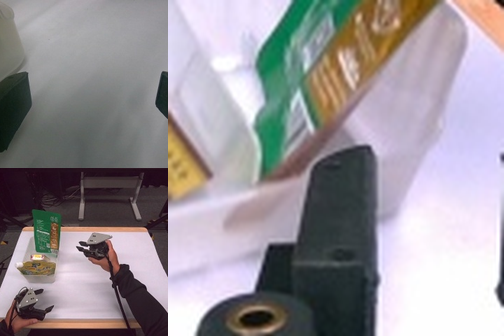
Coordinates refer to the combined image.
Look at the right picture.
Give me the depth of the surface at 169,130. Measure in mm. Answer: about 271 millimeters
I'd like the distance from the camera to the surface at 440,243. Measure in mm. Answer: about 316 millimeters
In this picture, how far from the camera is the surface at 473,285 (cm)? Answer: about 30.2 centimeters
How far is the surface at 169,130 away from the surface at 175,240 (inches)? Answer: about 1.7 inches
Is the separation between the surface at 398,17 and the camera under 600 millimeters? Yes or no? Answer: yes
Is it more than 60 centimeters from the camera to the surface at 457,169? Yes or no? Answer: no
